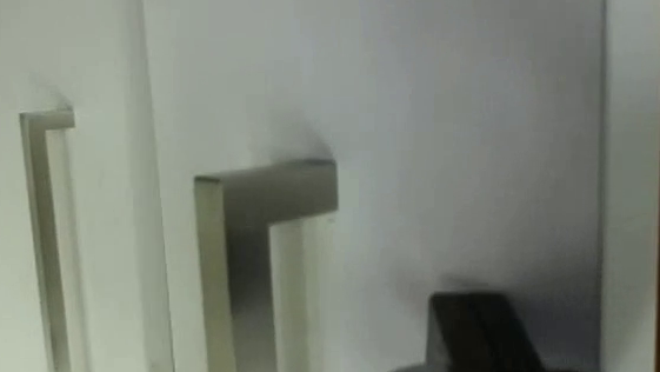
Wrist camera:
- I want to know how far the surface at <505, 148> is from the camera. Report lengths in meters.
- Roughly 0.170 meters.
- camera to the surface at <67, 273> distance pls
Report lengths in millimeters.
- Roughly 602 millimeters.
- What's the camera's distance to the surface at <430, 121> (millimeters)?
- Roughly 185 millimeters.
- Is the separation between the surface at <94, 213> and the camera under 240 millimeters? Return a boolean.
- False
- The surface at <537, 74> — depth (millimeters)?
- Roughly 165 millimeters.
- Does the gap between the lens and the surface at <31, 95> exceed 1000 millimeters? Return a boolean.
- False
